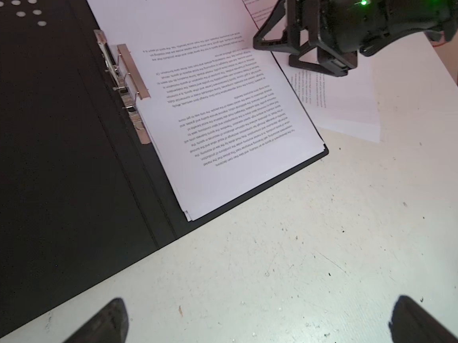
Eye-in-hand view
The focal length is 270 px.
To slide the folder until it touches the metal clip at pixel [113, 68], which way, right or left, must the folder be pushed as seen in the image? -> right
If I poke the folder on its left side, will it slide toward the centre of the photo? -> yes
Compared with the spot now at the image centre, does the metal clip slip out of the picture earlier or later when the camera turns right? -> earlier
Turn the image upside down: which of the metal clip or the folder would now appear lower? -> the metal clip
